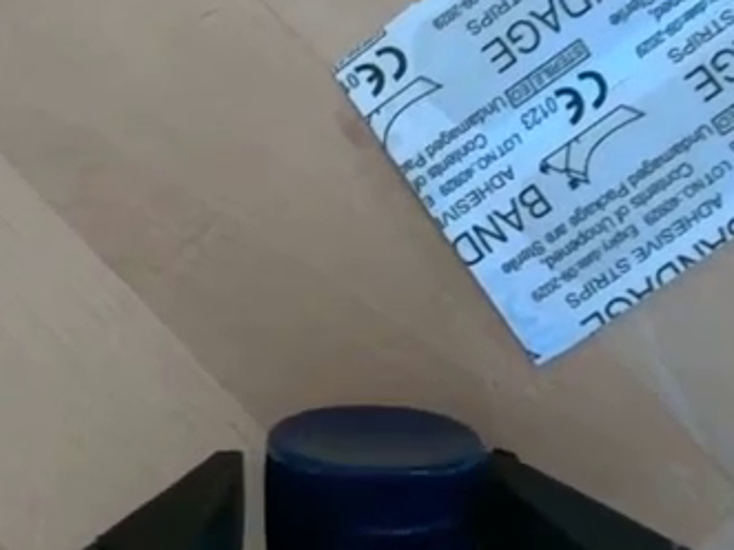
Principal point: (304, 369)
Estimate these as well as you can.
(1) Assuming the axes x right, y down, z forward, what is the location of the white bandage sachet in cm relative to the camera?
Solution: [5.0, -3.5, 10.6]
